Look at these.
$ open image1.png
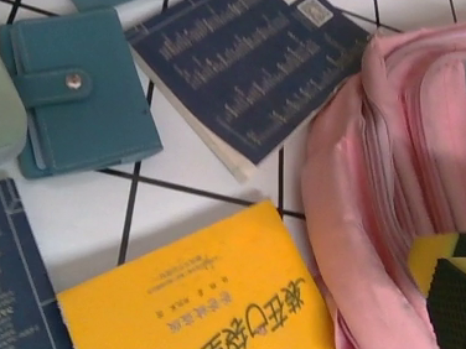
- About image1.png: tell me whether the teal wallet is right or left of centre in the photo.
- left
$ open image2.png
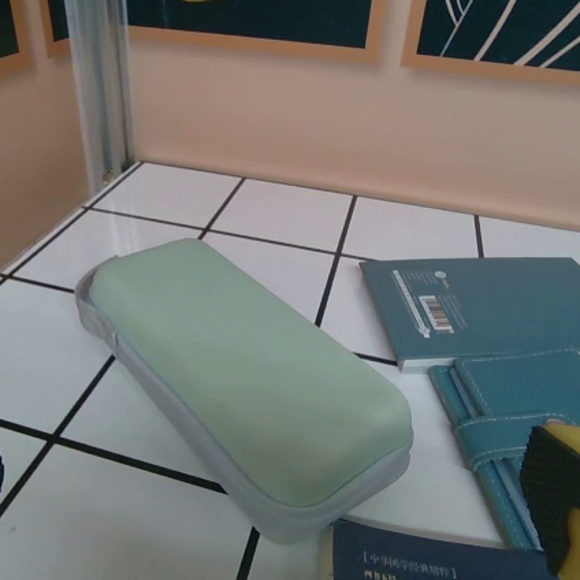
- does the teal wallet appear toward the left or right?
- right
